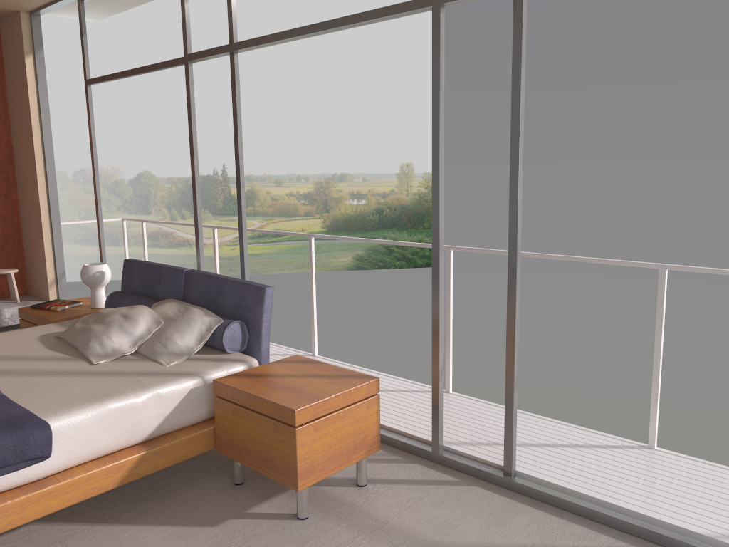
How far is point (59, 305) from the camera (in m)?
4.947
